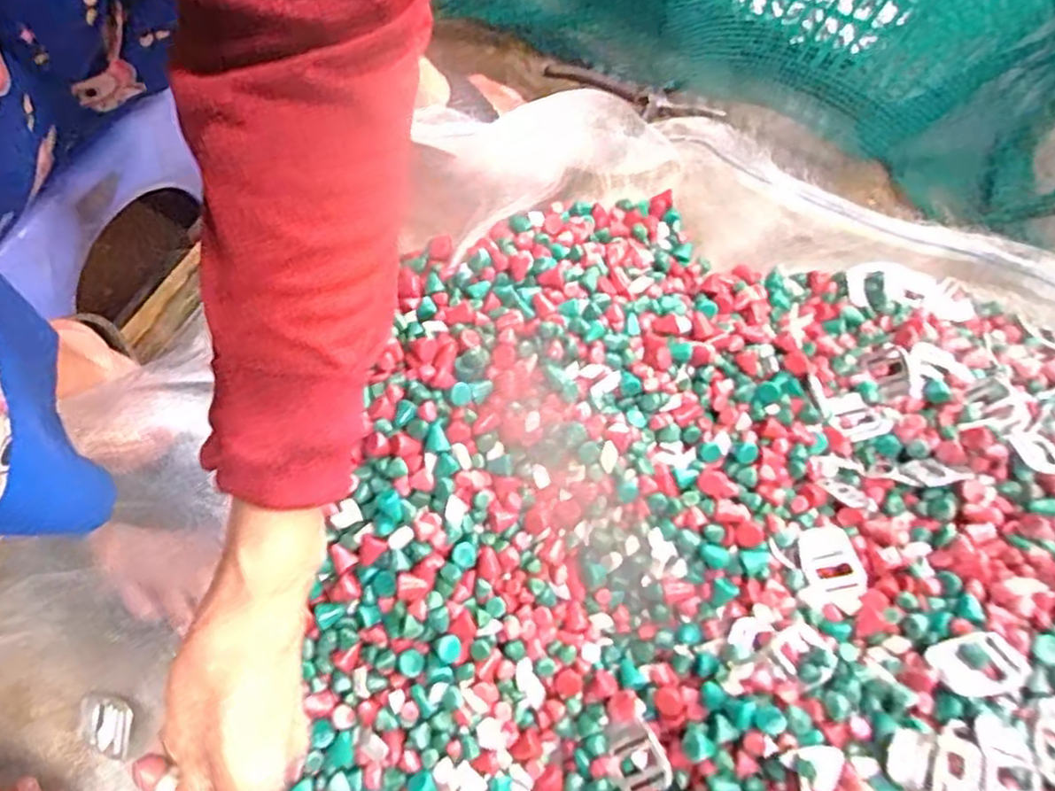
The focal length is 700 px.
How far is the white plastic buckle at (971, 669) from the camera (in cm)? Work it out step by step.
Endpoints: (932, 670), (1023, 655)
Physical size ≈ 4.6 cm
Size in the image = √((1023 - 932)² + (670 - 655)²) = 92 px
Distance = focal length × physical size / size in the image = 700 × 4.6 / 92 = 35.0 cm
